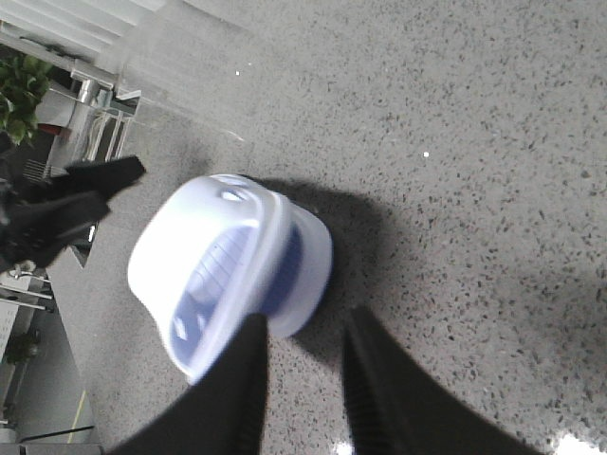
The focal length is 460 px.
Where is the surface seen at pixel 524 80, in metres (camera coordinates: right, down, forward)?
(0.101, -0.064, 0.219)

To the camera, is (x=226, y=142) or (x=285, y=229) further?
(x=226, y=142)

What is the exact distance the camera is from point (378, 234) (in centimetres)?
26.7

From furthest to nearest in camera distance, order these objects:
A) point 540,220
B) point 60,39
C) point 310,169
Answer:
1. point 60,39
2. point 310,169
3. point 540,220

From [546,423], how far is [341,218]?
16.1cm

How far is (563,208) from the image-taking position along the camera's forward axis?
188mm

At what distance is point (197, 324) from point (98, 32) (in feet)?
4.167

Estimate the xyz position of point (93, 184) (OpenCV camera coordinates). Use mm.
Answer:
(-208, -32, 454)

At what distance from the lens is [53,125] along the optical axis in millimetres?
1629

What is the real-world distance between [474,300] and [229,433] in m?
0.166

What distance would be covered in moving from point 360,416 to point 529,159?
0.514 ft

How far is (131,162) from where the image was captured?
455 millimetres

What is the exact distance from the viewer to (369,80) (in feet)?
1.029

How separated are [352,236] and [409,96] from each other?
9.1 centimetres

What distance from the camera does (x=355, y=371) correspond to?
0.319 feet

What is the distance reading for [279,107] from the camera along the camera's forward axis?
40.7 cm

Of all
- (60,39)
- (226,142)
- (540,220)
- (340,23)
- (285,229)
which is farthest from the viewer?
(60,39)

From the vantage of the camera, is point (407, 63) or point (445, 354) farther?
point (407, 63)

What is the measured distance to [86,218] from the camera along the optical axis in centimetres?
38.1

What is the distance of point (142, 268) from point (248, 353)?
20.9cm

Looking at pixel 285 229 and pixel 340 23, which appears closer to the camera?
pixel 285 229

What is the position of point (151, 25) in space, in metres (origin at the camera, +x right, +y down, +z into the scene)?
(-0.324, -0.401, 0.974)

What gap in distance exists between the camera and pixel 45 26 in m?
1.314
